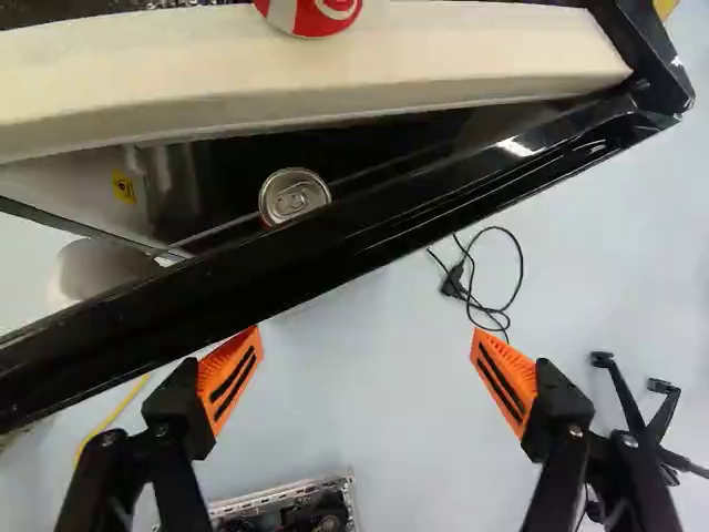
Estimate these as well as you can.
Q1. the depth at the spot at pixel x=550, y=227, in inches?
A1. 43.7 inches from the camera.

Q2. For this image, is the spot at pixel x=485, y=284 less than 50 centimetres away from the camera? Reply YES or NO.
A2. NO.

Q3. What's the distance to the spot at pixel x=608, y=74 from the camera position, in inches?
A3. Around 6.7 inches.

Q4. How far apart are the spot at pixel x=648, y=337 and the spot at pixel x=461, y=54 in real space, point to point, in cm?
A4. I'd say 161.5 centimetres.

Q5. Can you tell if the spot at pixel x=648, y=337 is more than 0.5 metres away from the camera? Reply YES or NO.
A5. YES.

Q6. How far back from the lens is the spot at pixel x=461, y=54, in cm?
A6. That's 15.1 centimetres.

